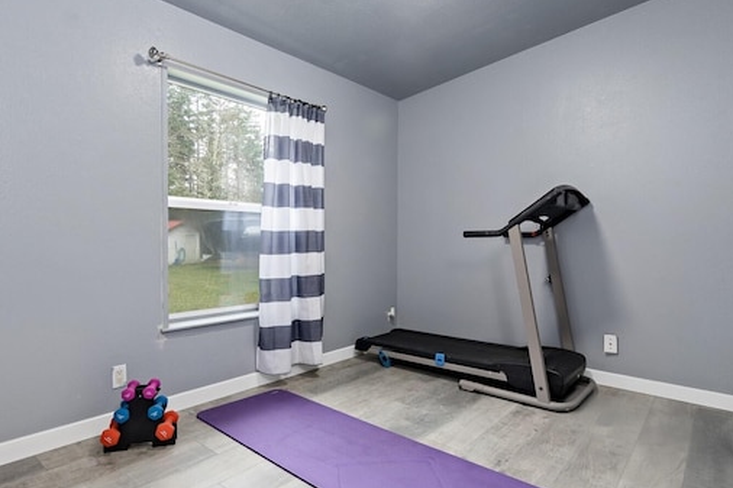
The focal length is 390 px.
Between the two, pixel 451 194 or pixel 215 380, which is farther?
pixel 451 194

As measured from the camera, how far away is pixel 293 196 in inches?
115

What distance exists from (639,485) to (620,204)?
69.9 inches

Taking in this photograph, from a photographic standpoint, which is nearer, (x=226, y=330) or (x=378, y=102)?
(x=226, y=330)

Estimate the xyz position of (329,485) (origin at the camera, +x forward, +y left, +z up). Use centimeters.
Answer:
(165, 16, -101)

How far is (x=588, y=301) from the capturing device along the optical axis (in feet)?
9.32

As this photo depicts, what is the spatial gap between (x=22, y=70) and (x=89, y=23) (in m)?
0.44

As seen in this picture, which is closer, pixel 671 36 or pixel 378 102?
pixel 671 36

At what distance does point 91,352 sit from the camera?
210 centimetres

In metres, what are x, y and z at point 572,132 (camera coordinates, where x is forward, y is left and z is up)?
(2.93, -1.52, 0.82)

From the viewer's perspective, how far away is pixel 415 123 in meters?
3.92

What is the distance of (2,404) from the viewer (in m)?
1.83

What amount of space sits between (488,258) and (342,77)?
203cm

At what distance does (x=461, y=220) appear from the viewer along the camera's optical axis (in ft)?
11.6

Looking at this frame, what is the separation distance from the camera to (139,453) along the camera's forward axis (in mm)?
1907

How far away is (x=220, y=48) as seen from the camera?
2.66 meters

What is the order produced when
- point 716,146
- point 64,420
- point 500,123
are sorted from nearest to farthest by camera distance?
point 64,420 < point 716,146 < point 500,123

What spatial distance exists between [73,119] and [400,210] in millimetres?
2763

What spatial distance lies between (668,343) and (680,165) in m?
1.13

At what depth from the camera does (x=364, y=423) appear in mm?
2252

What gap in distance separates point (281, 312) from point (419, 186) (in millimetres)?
1861

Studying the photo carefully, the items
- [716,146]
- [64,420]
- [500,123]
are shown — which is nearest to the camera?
[64,420]

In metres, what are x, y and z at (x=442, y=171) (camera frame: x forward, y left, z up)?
(3.68, -0.70, 0.67)
